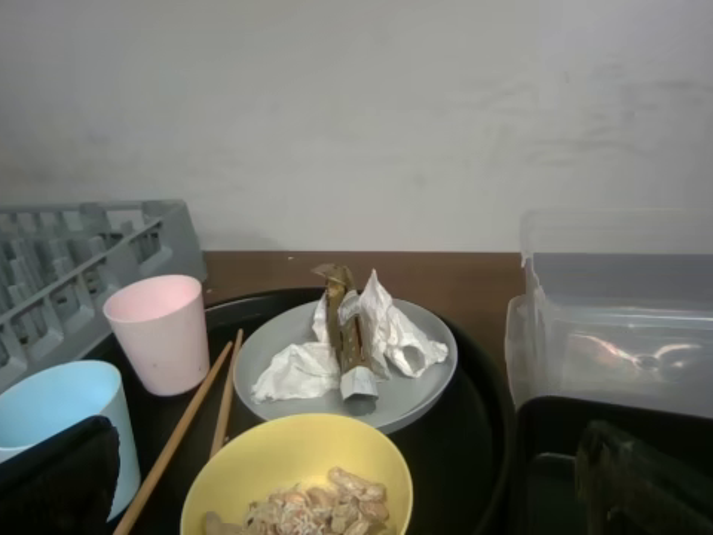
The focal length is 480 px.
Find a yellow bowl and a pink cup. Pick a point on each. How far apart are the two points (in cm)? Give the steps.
Yellow bowl: at (284, 454), depth ≈ 30.2 cm
Pink cup: at (178, 366), depth ≈ 39.2 cm
Offset in the image plane ≈ 10.4 cm
Depth offset = 39.2 − 30.2 = 9.0 cm
Total distance = √(offset in the image plane² + depth offset²) = √(10.4² + 9.0²) = 13.8 cm
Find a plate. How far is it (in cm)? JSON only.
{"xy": [410, 394], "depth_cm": 37.7}
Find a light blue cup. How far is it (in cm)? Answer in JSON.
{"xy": [73, 391], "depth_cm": 31.4}
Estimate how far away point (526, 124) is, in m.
0.545
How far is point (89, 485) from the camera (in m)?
0.085
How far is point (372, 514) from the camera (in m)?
0.274
